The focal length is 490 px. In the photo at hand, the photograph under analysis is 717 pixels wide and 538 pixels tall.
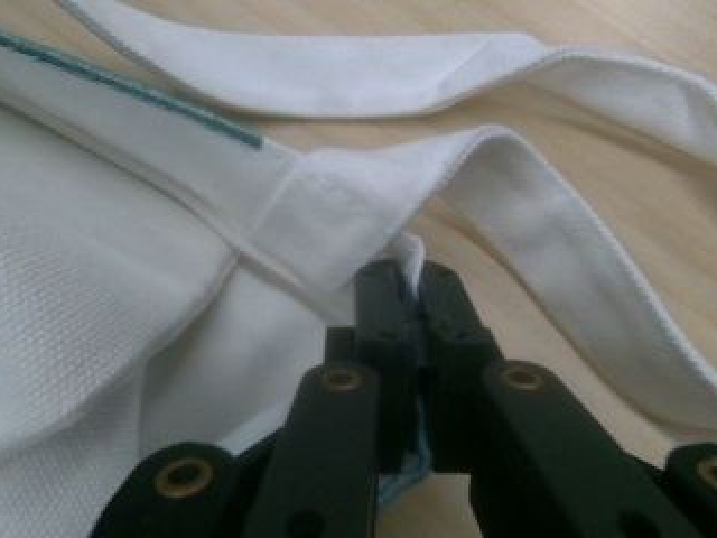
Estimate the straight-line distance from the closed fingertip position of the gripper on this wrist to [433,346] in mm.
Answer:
32

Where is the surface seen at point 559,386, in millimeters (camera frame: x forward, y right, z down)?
(69, 29, 17)

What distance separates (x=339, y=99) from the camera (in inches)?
6.80

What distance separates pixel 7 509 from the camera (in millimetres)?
94

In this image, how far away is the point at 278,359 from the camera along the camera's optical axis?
0.147 m

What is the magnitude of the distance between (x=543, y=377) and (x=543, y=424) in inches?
0.45

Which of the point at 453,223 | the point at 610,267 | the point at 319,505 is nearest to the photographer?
the point at 319,505

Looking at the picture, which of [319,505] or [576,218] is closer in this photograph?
[319,505]

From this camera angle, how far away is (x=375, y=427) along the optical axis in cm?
6.2

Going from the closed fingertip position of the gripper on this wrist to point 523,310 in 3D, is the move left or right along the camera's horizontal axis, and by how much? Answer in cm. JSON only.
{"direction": "right", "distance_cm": 4.7}

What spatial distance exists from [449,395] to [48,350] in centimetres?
7.5

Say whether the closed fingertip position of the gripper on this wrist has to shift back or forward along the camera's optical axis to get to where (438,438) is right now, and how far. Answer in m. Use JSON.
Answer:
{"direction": "back", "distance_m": 0.034}

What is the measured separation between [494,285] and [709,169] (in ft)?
0.309

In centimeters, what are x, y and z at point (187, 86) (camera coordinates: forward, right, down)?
(16.8, -5.9, -6.3)

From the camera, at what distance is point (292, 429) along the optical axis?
61 mm

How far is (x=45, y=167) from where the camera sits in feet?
0.492

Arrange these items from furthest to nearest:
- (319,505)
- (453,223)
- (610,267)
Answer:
(453,223) > (610,267) > (319,505)

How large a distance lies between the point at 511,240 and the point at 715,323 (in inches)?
2.98

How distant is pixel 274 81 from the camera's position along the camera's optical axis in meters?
0.173

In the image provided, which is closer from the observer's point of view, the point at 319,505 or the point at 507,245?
the point at 319,505

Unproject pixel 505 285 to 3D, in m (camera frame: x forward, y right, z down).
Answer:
(0.164, 0.049, 0.006)

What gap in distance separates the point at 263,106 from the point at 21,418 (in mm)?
120

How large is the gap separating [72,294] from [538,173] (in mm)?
122

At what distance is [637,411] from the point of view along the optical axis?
15.3cm

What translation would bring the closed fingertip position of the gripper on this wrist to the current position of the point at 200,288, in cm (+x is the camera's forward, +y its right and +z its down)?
(2.3, -5.2, -0.1)

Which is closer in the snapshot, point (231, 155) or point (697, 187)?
point (231, 155)

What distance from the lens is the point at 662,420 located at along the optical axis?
0.151m
